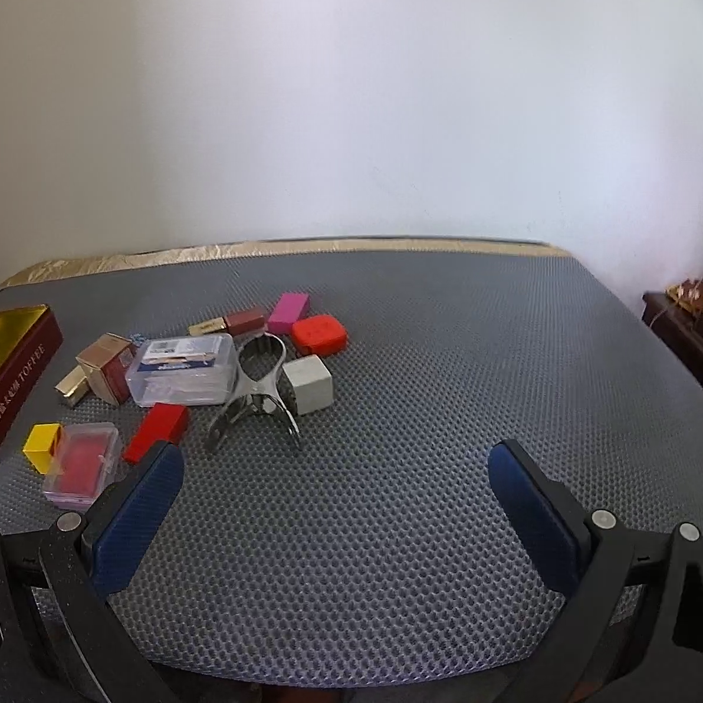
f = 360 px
Q1. Imagine showing someone this image flipped left-to-right; which object would they see farther left, the grey cube seen at x=309, y=385 or the yellow block seen at x=40, y=441?
(1) the grey cube (2) the yellow block
A1. (1)

Q2. After a horizontal flip of the picture, would the yellow block seen at x=40, y=441 sit further to the left or right than the grey cube seen at x=309, y=385?
(1) right (2) left
A2. (1)

